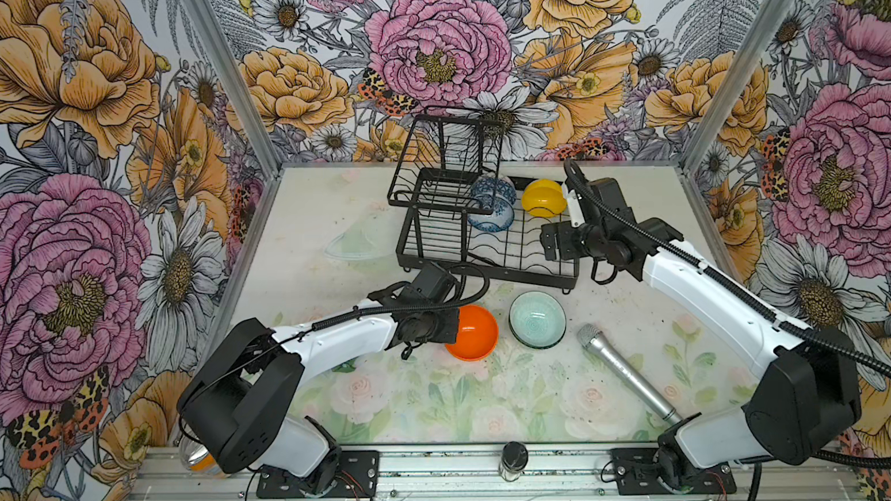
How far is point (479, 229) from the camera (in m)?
1.077
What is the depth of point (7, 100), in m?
0.543
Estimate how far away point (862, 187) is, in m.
0.741
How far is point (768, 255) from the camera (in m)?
0.968
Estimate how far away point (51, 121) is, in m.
0.601
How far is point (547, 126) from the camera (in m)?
1.185
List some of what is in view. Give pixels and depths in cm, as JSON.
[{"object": "small black knob", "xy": [514, 454], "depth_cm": 68.6}, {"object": "silver microphone", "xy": [591, 335], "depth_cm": 87.4}]
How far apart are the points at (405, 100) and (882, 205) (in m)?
0.963
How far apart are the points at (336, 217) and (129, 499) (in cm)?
64.7
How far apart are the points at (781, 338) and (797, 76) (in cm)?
68.2
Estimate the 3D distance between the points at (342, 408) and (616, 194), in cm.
63.3
